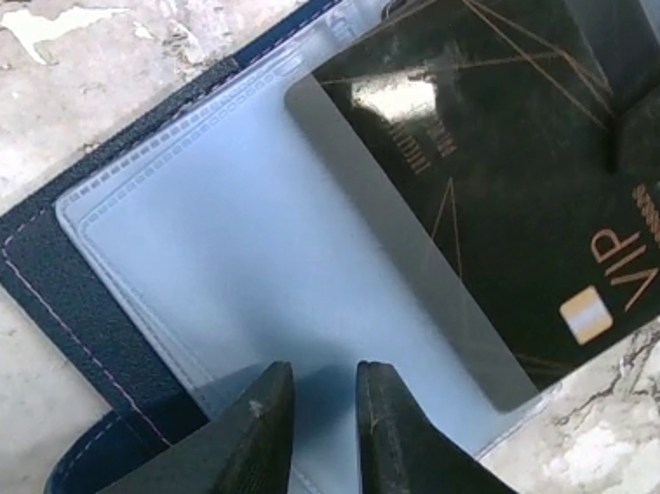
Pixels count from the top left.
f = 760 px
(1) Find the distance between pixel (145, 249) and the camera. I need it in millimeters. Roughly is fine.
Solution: 142 millimetres
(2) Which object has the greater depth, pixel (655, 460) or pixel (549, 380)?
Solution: pixel (655, 460)
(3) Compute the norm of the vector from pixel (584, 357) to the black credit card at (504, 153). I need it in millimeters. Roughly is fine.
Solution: 49 millimetres
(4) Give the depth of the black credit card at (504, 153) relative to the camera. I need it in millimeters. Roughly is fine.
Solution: 149 millimetres
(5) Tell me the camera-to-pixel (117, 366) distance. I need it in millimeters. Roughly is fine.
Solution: 143 millimetres
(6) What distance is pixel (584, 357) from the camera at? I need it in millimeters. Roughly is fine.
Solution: 162 millimetres
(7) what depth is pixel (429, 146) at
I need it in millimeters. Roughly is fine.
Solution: 147 millimetres
